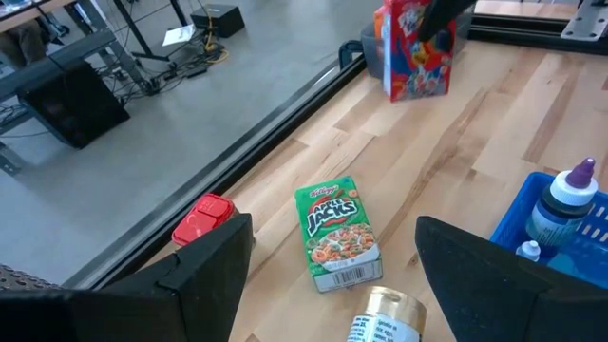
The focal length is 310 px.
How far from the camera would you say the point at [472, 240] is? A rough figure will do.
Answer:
0.08 m
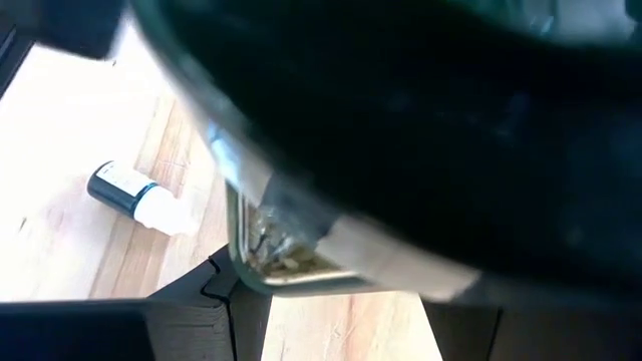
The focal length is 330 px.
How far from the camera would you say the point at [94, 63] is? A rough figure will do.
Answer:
0.18 m
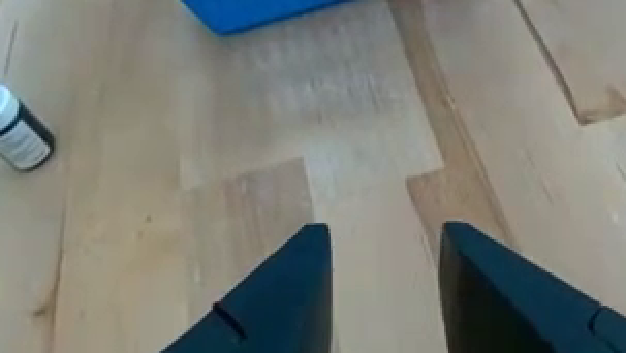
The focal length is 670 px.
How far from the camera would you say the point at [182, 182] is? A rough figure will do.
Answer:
0.23 m
